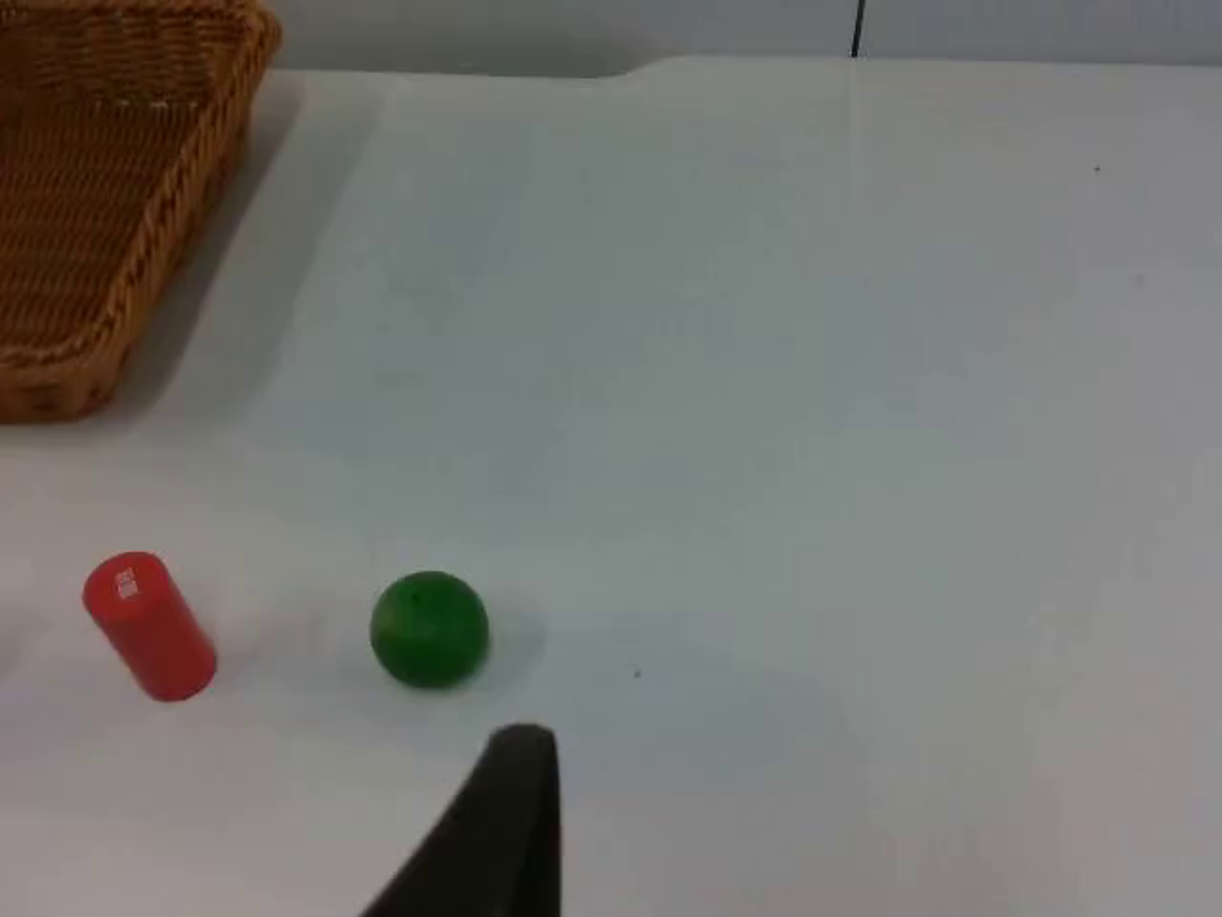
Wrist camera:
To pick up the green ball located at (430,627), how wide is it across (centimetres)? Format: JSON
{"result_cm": 4.3}

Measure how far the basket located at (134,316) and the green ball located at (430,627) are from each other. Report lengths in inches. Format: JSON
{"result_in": 8.9}

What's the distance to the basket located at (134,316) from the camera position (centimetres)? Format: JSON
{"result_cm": 52.8}

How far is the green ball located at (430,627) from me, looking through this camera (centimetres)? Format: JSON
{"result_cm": 41.6}

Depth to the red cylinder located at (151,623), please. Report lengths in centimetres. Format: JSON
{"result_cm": 40.5}

